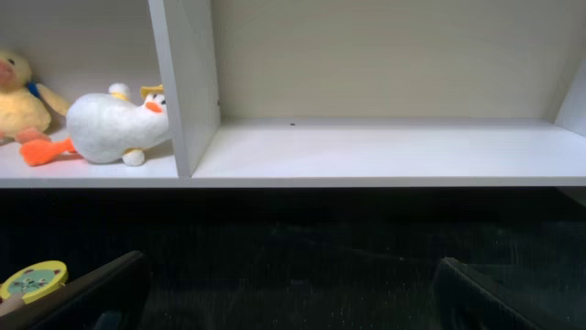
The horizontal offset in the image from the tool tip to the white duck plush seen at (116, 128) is 0.188 metres to the left.
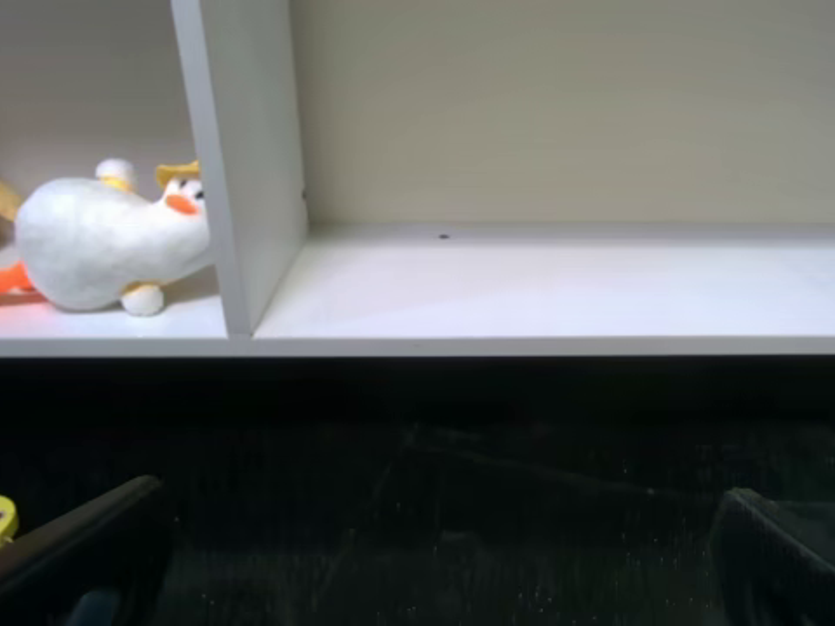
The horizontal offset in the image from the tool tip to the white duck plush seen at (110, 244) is 0.188 metres to the left.
